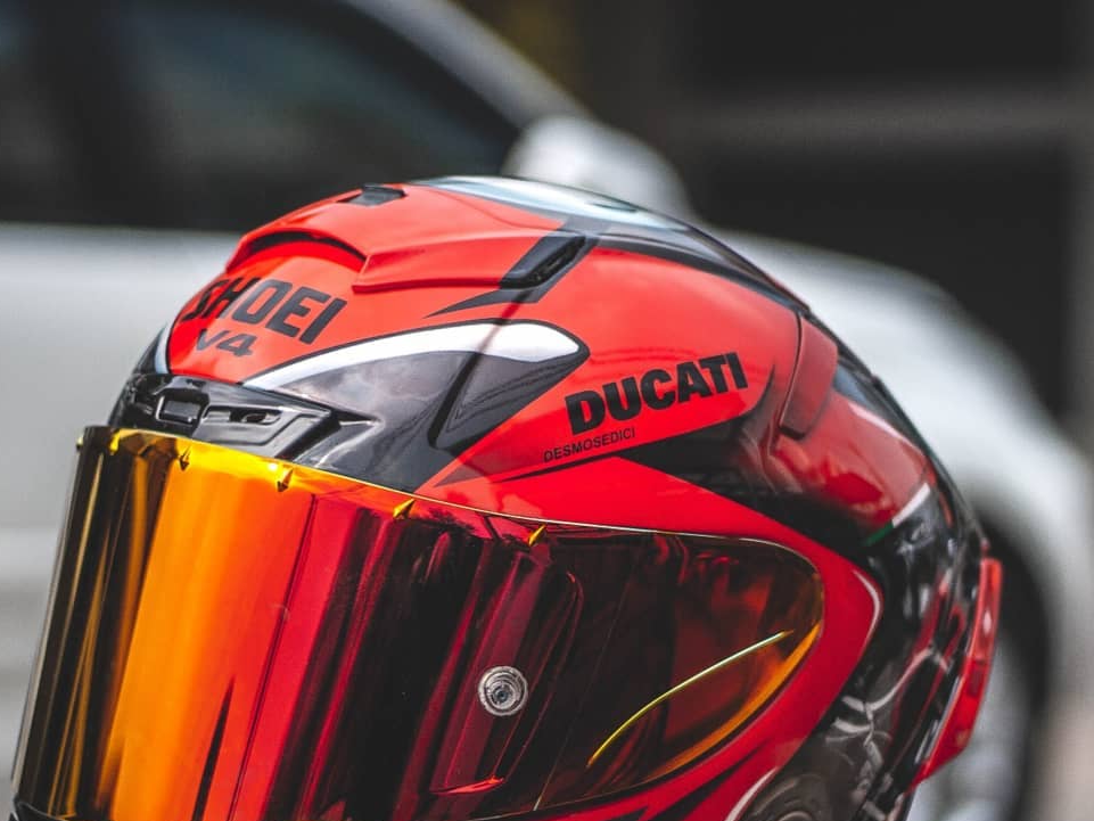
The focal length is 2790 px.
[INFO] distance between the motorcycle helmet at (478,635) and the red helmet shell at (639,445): 3 in.
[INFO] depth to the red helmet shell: 35 in.
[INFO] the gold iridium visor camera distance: 34 in.
